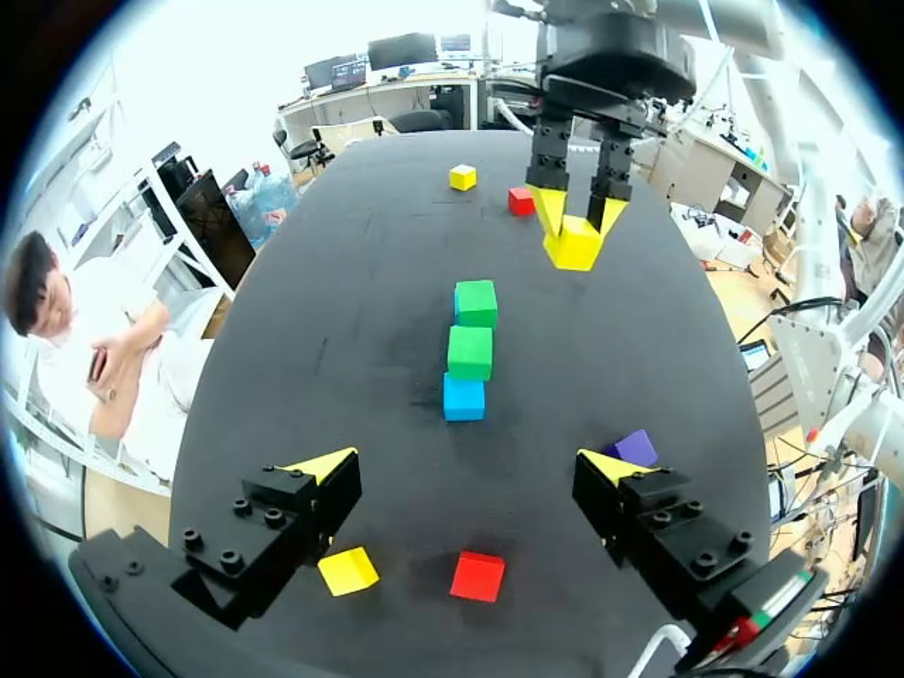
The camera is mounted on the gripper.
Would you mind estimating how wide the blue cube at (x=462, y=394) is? 0.029m.
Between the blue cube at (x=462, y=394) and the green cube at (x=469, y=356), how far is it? 0.033m.
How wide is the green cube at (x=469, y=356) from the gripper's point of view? 0.030m.
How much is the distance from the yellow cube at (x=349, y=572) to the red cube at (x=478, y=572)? 0.088m.
